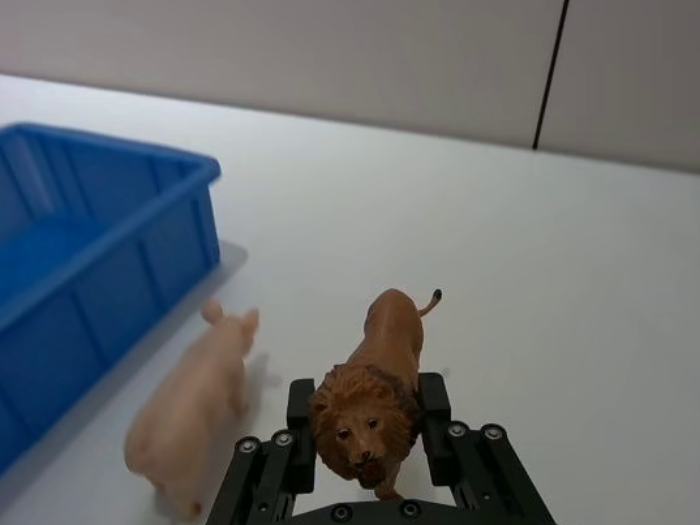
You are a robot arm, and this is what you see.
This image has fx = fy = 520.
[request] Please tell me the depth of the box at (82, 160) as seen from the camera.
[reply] The box at (82, 160) sits about 35.2 cm away.
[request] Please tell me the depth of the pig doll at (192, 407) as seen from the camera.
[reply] The pig doll at (192, 407) sits about 20.6 cm away.
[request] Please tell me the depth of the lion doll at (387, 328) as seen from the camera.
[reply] The lion doll at (387, 328) sits about 17.7 cm away.
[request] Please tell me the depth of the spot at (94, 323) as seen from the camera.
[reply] The spot at (94, 323) sits about 25.3 cm away.
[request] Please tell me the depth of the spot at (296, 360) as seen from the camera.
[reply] The spot at (296, 360) sits about 28.2 cm away.
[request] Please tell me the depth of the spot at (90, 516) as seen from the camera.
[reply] The spot at (90, 516) sits about 21.2 cm away.
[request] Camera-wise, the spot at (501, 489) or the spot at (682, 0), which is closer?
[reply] The spot at (501, 489) sits closer.
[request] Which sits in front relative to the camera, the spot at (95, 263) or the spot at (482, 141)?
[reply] I'd say the spot at (95, 263).
